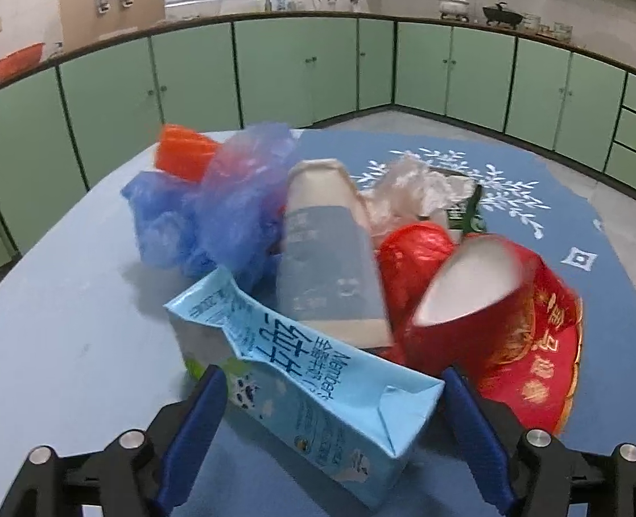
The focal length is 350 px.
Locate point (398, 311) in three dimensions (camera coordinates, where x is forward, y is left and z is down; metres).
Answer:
(0.160, -0.038, 0.025)

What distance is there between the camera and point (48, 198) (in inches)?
44.38

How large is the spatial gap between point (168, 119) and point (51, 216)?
2.266ft

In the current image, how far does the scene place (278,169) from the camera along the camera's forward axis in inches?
5.66

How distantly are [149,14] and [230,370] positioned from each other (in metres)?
1.85

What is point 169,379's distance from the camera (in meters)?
0.16

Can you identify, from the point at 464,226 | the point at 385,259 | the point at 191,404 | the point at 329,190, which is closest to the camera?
the point at 191,404

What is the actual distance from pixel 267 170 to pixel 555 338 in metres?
0.15

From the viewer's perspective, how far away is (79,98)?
1079 mm

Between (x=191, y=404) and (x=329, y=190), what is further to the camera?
(x=329, y=190)

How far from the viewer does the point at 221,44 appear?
1413 mm

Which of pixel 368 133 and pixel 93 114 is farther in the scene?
pixel 93 114

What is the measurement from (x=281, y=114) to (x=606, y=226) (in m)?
1.77

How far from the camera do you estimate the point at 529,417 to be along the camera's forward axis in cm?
10.7

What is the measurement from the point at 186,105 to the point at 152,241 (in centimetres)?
155.0

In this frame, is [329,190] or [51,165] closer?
[329,190]

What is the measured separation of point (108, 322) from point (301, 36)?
1958 mm

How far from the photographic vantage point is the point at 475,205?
224 millimetres

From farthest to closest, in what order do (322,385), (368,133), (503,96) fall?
(503,96) > (368,133) > (322,385)

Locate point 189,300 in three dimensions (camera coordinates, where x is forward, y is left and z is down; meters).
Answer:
(0.141, 0.055, 0.017)

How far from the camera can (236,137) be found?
141 mm

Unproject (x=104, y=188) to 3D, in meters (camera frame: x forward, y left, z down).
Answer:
(0.368, 0.265, -0.089)

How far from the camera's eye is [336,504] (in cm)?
11.1
